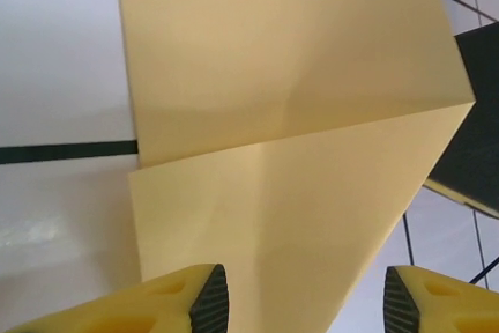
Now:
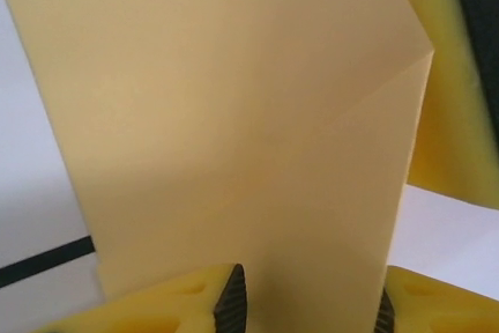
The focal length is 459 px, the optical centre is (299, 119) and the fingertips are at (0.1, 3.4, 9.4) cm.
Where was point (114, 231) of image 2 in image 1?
[153, 142]
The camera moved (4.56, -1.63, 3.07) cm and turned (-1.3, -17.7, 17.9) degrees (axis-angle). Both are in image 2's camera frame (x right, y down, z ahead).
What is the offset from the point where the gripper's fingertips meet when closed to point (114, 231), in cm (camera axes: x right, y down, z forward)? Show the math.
Same point in image 1: (153, 142)
Lens distortion: small
Without the rotation = (153, 142) rotated by (1.3, 17.7, -17.9) degrees = (309, 151)
Disparity in x = 309 - 114 = 195 px
Pixels from centre = 309 - 299 = 10 px
Depth = (focal length × move right - pixels from centre × move ahead) / disparity = (459 × 4.56 - 10 × 3.07) / 195 = (2093.04 - 30.7) / 195 = 2062.34 / 195 = 10.6 cm
Right of the camera = (x - centre x) × depth / focal length = (114 - 299) × 10.6 / 459 = -4.3 cm
Down from the camera = (y - centre y) × depth / focal length = (231 - 119) × 10.6 / 459 = 2.6 cm
From the fingertips = (right, down, depth) - fingertips = (-4.3, 2.6, 10.6) - (0.1, 3.4, 9.4) = (-4.4, -0.8, 1.2) cm
Would the fingertips close on that exact spot? maybe
